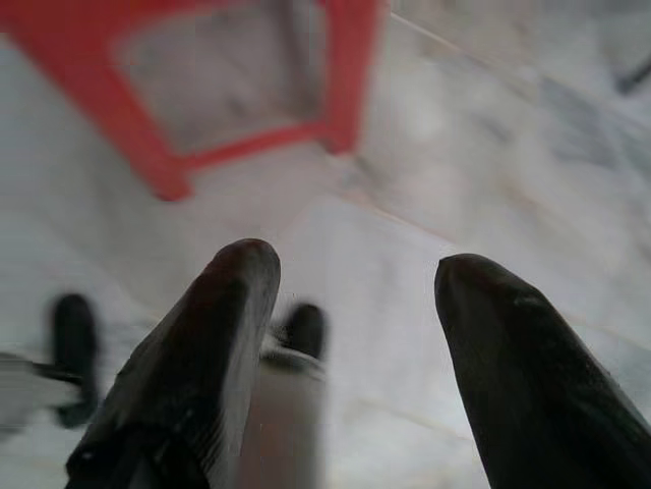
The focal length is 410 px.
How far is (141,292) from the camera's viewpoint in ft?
2.030

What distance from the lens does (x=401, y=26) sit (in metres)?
0.709

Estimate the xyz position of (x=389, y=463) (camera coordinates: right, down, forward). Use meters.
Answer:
(0.106, 0.351, 0.635)

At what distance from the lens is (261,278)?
3.37 inches

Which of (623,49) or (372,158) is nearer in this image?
(372,158)

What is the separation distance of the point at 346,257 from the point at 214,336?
587mm

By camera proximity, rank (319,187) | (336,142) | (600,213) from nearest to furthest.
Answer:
(336,142)
(319,187)
(600,213)

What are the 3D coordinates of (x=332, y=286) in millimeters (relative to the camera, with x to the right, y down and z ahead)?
(17, 75, 640)

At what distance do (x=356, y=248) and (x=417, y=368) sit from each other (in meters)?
0.213

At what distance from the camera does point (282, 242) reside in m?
0.641

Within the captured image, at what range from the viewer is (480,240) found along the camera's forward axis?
0.668m

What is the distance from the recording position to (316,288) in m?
0.638

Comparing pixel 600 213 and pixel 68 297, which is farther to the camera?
pixel 600 213

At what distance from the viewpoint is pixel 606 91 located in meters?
0.807

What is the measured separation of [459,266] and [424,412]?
0.625 metres

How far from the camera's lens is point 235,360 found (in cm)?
6.3

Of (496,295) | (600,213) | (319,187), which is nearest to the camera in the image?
(496,295)

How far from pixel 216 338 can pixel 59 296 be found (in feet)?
2.189

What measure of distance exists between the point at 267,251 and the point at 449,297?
0.143ft

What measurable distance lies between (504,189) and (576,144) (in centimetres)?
21.0

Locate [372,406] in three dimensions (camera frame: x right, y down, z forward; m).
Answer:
(0.080, 0.263, 0.635)

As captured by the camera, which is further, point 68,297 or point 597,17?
point 597,17

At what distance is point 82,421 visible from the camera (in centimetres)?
59.3
